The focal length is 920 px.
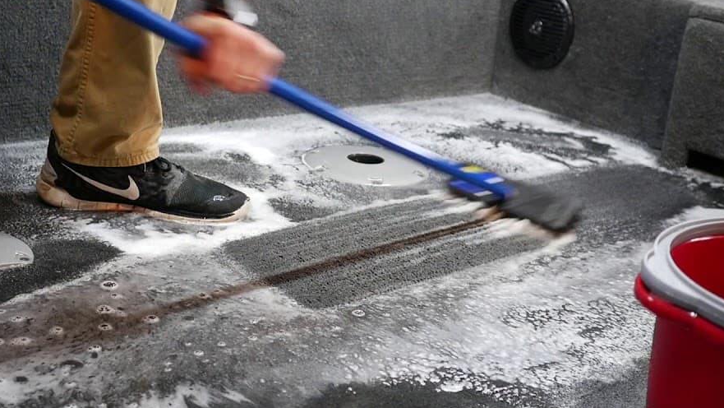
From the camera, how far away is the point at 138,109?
138 centimetres

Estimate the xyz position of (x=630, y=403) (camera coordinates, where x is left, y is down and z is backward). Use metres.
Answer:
(-0.31, 0.23, -1.07)

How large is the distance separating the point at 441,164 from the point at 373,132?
0.40 ft

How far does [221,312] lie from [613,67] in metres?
1.30

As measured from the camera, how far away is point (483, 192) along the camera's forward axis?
5.14ft

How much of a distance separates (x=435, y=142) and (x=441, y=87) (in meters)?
0.39

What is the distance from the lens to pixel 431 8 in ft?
7.28

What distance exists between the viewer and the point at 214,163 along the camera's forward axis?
173cm

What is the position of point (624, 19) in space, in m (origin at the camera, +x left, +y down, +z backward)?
(-0.58, -0.41, -2.09)

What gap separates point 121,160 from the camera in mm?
1409

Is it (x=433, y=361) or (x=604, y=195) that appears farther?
(x=604, y=195)

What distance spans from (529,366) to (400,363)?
0.16 m

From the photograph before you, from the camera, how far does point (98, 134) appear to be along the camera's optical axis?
4.53 feet

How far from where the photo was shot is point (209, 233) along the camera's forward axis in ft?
4.63

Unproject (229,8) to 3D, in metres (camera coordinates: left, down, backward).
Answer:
(0.13, -0.19, -0.89)

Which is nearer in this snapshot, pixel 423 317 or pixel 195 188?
pixel 423 317

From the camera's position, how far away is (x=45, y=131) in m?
1.72

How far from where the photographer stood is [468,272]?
1362 millimetres

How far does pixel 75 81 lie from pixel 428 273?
601 millimetres

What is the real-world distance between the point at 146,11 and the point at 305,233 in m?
0.59

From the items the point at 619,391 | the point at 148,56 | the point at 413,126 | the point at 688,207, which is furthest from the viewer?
the point at 413,126

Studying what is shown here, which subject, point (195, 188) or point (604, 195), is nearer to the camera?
point (195, 188)

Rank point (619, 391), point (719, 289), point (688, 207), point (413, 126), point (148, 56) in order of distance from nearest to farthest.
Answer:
point (719, 289) < point (619, 391) < point (148, 56) < point (688, 207) < point (413, 126)
